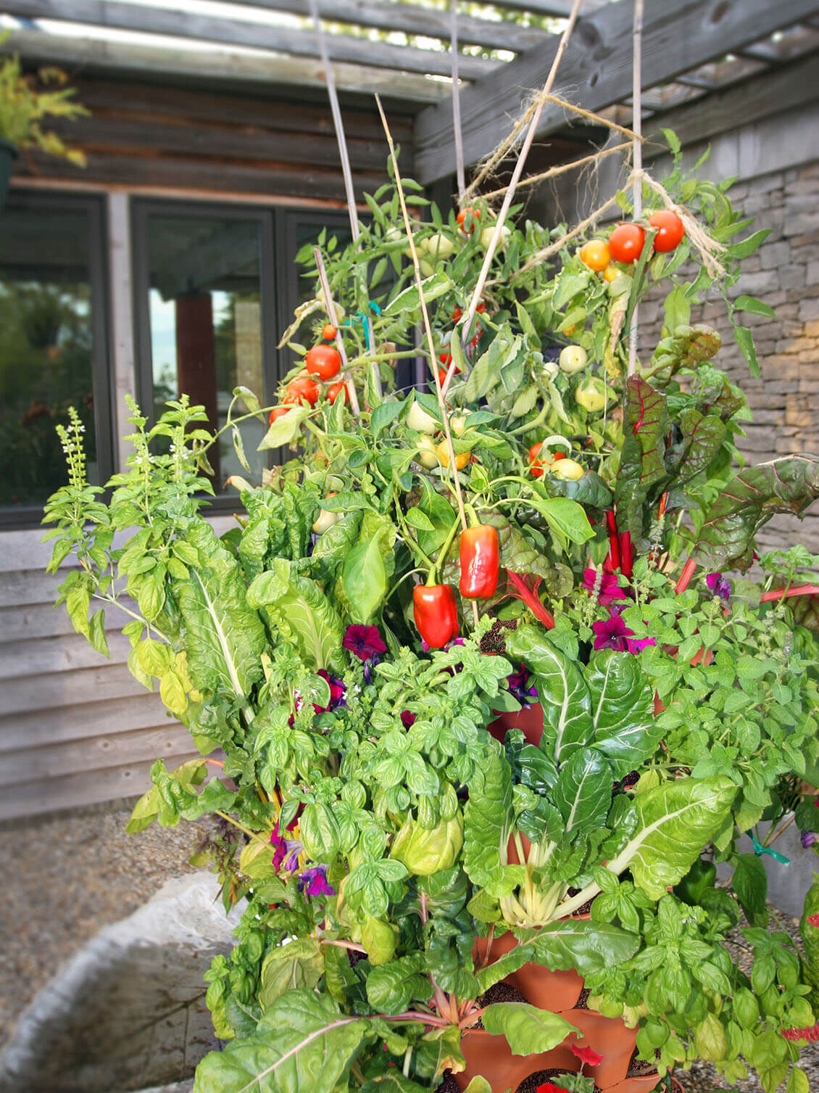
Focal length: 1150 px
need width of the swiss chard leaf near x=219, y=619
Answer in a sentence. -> To fit around the swiss chard leaf near x=219, y=619, the fingers should spread 0.3 ft.
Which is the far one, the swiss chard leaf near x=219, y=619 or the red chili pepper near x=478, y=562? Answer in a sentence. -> Of the swiss chard leaf near x=219, y=619 and the red chili pepper near x=478, y=562, the one with the larger depth is the swiss chard leaf.
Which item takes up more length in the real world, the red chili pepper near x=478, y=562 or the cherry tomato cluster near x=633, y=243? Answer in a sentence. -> Between the red chili pepper near x=478, y=562 and the cherry tomato cluster near x=633, y=243, the physically larger object is the cherry tomato cluster.
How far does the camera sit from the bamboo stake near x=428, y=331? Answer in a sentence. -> The bamboo stake near x=428, y=331 is at a depth of 4.3 ft.
